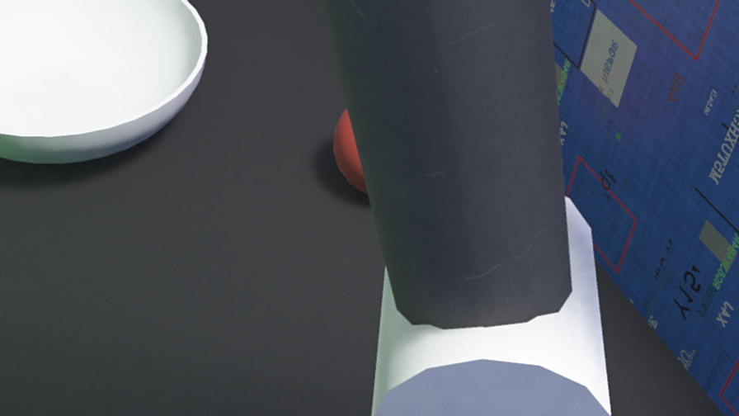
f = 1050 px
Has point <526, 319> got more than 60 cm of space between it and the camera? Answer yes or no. no
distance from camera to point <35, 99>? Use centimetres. 68.7 cm
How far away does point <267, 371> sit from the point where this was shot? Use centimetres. 55.0 cm
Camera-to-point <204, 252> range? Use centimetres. 60.7 cm
